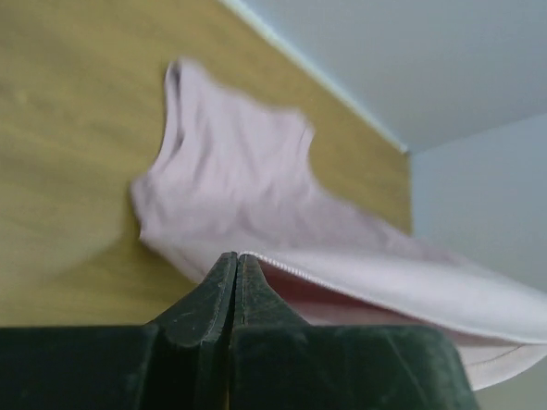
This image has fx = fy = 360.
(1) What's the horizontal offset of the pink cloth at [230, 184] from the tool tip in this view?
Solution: My estimate is 2.5 cm to the left.
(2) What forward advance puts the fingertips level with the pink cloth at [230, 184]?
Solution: Something like 28.9 cm.
